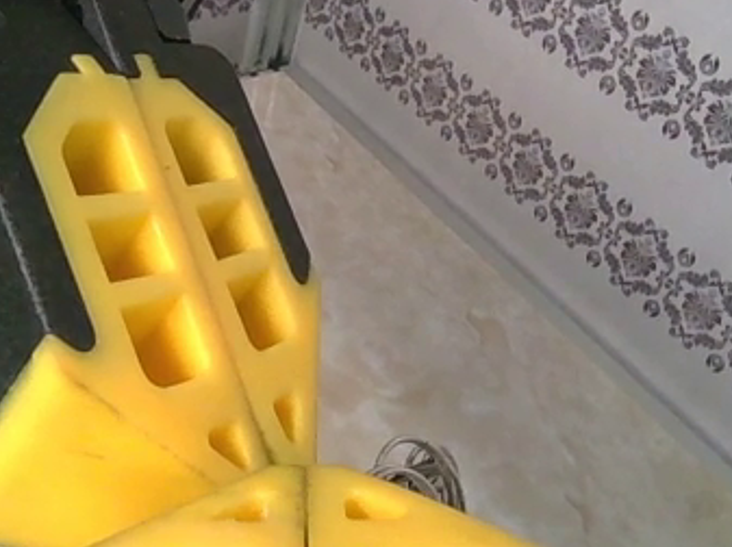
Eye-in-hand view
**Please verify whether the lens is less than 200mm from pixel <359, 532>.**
yes

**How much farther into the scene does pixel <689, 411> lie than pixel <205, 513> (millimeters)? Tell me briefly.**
Along the depth axis, pixel <689, 411> lies beyond pixel <205, 513> by 605mm.

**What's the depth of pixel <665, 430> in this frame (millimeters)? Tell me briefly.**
The distance between the lens and pixel <665, 430> is 664mm.

